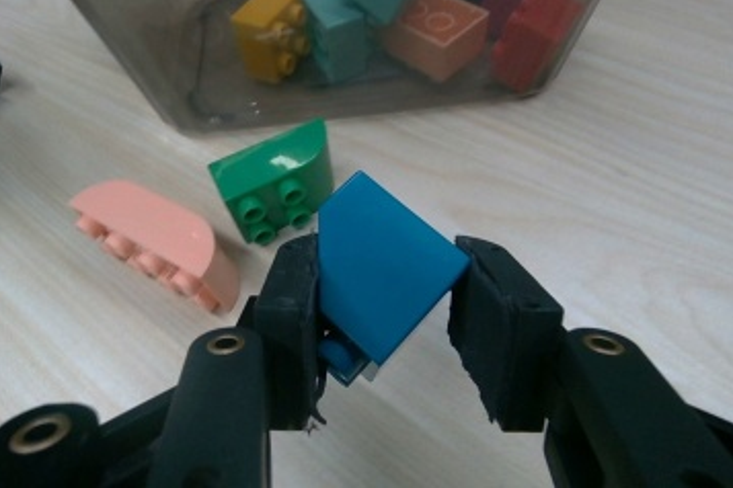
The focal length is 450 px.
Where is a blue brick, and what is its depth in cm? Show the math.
Location: (391, 265)
Opposite edges: (325, 314), (413, 216)
Apparent size = √((413 - 325)² + (314 - 216)²) = 132 px
Real size ≈ 2.6 cm
Depth = focal length · real size / apparent size = 450 · 2.6 / 132 = 8.9 cm
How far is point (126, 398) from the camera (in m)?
0.157
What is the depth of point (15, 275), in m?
0.185
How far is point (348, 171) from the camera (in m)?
0.201
